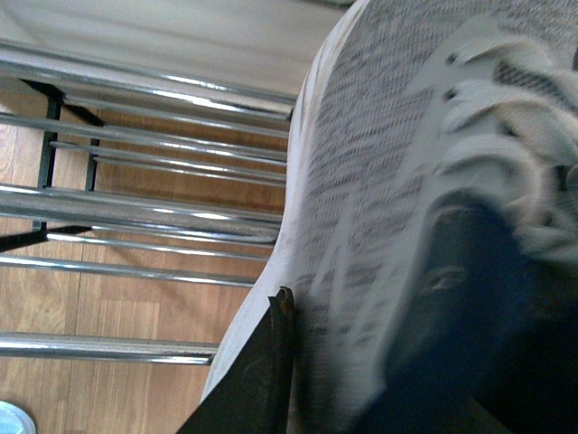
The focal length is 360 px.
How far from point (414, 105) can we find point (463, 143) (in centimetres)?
1.7

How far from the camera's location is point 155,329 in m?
0.628

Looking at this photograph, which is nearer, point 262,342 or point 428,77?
point 262,342

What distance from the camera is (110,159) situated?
59.4cm

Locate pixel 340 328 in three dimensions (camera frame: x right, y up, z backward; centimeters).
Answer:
(1.1, -2.3, -7.9)

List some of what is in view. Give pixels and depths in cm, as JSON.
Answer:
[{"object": "grey knit sneaker", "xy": [379, 181], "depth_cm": 8.8}]

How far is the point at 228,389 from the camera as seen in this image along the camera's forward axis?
0.063 meters

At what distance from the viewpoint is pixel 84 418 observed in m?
0.613

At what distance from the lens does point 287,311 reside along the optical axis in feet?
0.275

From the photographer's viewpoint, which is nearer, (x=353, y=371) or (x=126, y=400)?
(x=353, y=371)

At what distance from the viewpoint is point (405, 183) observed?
0.083 metres

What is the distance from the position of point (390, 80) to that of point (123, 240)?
0.598 meters

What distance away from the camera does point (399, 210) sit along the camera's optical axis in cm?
8.1

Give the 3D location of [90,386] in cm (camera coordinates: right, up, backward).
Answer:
(-34.1, -28.3, -61.5)

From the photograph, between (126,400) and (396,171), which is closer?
(396,171)

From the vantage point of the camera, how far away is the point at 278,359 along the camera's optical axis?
7.0 centimetres

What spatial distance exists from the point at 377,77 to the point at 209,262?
0.573 m
